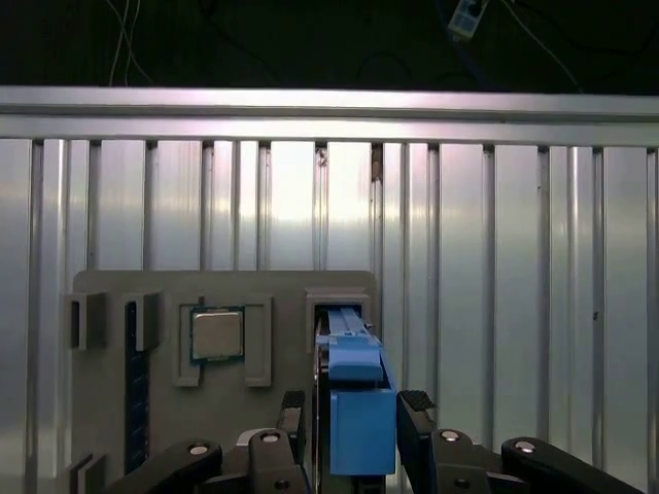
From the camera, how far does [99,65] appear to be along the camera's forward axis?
1113 millimetres

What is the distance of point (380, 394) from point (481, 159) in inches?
8.66

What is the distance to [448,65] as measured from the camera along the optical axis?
1.123m

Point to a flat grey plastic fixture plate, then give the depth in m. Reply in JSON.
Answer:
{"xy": [114, 298], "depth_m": 0.275}

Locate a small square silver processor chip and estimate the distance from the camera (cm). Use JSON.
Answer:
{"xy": [217, 333], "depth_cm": 26.8}

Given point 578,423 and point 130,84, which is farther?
point 130,84

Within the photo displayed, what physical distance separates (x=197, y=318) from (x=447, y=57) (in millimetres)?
1117

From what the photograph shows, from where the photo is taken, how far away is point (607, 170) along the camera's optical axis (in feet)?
0.963

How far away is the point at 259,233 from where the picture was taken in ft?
0.956

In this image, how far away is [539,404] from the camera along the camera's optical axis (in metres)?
0.290

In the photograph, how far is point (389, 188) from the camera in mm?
291

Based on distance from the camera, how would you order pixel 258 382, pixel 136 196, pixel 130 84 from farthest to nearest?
1. pixel 130 84
2. pixel 136 196
3. pixel 258 382

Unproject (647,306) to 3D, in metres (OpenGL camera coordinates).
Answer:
(0.233, -0.040, -0.294)

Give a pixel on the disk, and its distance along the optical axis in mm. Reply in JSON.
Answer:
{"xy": [360, 444], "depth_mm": 127}

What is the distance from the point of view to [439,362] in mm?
289

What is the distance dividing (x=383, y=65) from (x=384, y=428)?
1149mm

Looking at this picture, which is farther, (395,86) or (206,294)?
(395,86)

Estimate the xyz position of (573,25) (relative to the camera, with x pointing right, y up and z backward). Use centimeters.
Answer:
(69.3, 63.8, -113.7)

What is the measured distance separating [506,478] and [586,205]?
25.4 centimetres

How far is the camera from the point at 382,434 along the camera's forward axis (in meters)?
0.128
